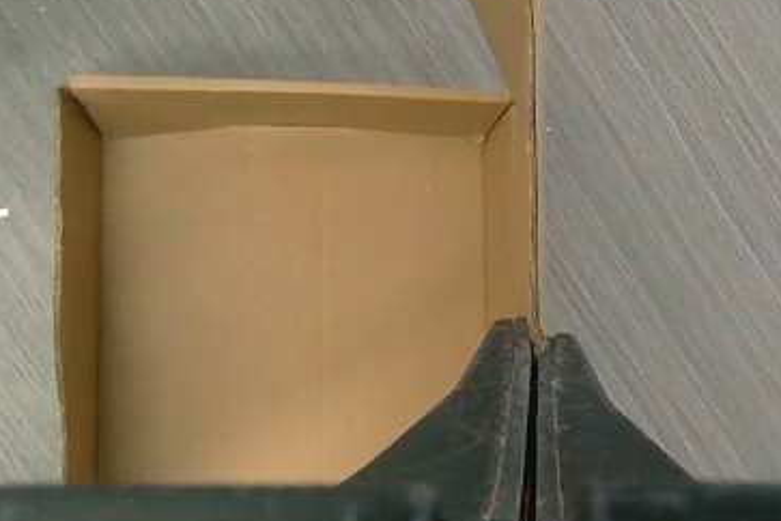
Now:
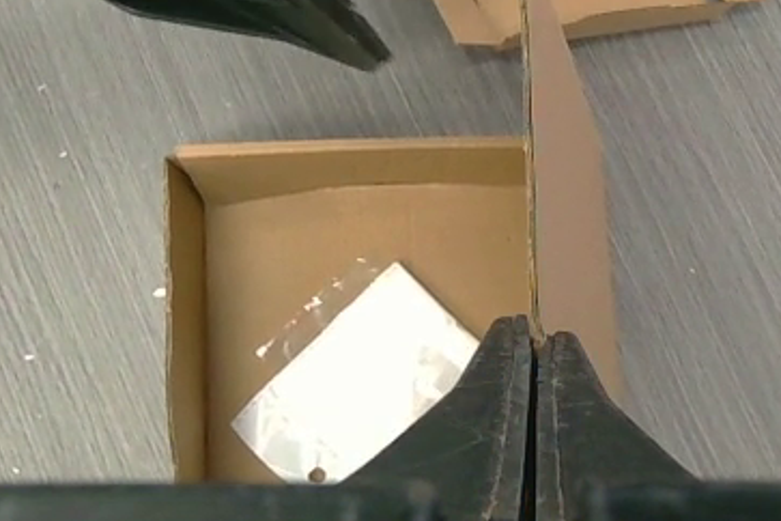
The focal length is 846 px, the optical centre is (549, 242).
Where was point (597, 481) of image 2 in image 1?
on the gripper
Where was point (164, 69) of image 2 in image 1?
out of view
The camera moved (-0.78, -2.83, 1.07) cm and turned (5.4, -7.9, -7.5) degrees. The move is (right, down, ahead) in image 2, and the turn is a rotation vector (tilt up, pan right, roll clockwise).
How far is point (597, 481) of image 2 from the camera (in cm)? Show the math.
In image 1: it moves with the camera, so can't triangulate
Depth ≈ 8.0 cm
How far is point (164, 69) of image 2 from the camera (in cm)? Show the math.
In image 1: out of view, so can't triangulate
Depth ≈ 40.8 cm
